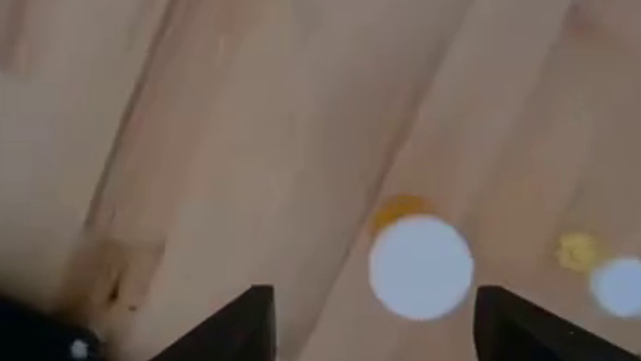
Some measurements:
Lining my fingers up with the pale round cap at (623, 281) takes a sideways move of 4.6 inches to the right.
The Euclidean distance from the gripper fingertips to the white cap at (420, 255) is 5.7 inches.
The camera is separated from the pale round cap at (623, 281) by 10.1 inches.
